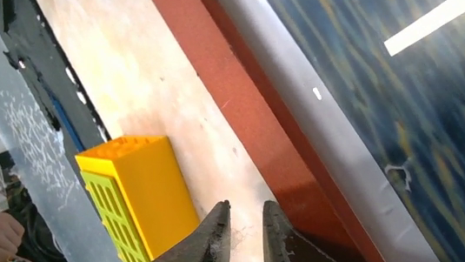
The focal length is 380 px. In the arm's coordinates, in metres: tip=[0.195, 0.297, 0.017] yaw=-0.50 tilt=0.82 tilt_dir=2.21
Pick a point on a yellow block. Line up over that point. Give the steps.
Yellow block: at (136, 160)
Spot straight below the gripper: (260, 200)
Offset right in the image ≈ -0.069 m
Offset up in the image ≈ -0.003 m
Image right, in the arm's axes = (cos(yaw), sin(yaw)) = (cos(-0.50), sin(-0.50)) = (0.878, -0.479)
Image up, in the arm's axes = (-sin(yaw), cos(yaw)) = (0.479, 0.878)
Move = offset right × image right + offset up × image up = -0.069 × (0.878, -0.479) + (-0.003) × (0.479, 0.878) = (-0.062, 0.030) m
Goal = tip + move = (0.195, 0.297) + (-0.062, 0.030) = (0.133, 0.327) m
Distance to move = √((-0.062)² + 0.030²) = 0.069 m
Lined up already (within 0.02 m)? 0.069 ≥ 0.02, so no
